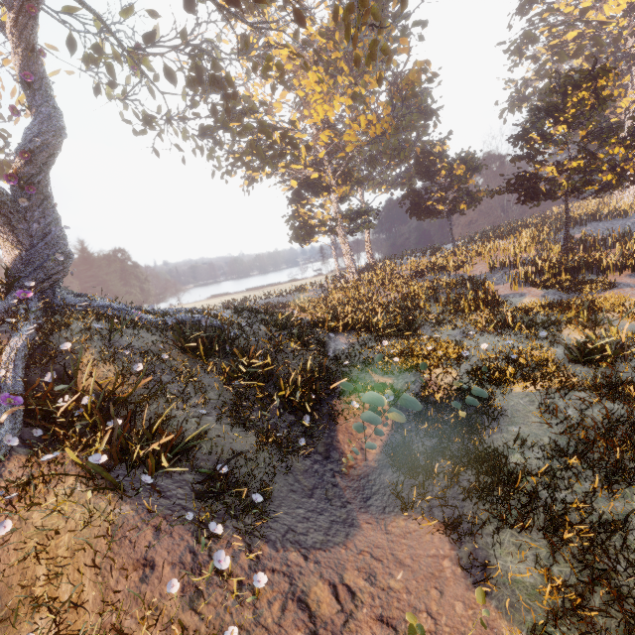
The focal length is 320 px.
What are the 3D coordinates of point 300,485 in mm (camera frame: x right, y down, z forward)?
(-404, 3911, 7383)

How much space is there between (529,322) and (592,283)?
268 inches

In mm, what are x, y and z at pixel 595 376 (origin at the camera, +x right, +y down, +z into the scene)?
(7978, 1692, 9102)

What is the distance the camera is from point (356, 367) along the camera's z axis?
40.5 ft

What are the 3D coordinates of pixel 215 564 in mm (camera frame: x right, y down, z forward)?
(-1440, 3491, 4496)

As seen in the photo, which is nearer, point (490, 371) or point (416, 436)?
point (416, 436)

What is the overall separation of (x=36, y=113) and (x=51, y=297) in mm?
6383

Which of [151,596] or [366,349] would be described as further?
[366,349]

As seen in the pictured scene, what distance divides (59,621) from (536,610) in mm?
6709

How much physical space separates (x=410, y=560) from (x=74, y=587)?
5232mm

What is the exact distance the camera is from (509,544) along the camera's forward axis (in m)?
5.73

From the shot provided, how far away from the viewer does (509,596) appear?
198 inches

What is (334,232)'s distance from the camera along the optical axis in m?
34.8

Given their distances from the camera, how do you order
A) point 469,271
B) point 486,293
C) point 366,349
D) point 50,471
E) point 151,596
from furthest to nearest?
point 469,271, point 486,293, point 366,349, point 50,471, point 151,596

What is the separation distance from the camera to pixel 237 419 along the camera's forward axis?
27.3 ft

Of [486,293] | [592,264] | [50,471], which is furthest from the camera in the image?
[592,264]

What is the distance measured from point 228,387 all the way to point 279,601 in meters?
5.07

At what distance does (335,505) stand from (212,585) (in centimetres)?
316

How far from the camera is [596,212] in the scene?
32219 millimetres

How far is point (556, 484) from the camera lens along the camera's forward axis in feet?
20.2

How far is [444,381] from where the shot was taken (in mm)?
10828

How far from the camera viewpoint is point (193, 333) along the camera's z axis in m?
10.3

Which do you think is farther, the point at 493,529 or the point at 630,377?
the point at 630,377
